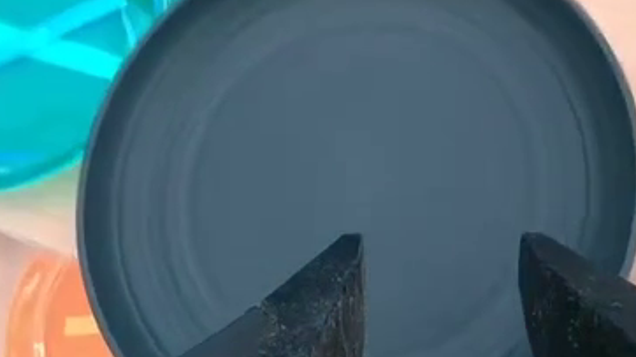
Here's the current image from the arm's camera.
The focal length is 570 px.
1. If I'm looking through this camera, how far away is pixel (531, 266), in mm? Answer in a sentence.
Pixel (531, 266) sits 96 mm from the camera.
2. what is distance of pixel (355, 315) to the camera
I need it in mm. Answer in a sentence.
In camera coordinates, pixel (355, 315) has a depth of 90 mm.
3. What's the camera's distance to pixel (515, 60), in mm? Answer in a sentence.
Measured from the camera, pixel (515, 60) is 206 mm away.
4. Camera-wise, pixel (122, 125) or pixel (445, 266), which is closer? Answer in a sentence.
Of pixel (122, 125) and pixel (445, 266), the camera is closer to pixel (445, 266).
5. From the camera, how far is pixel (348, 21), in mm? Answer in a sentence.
In this image, the depth of pixel (348, 21) is roughly 231 mm.
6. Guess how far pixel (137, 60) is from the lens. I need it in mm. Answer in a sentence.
Pixel (137, 60) lies at roughly 233 mm from the camera.
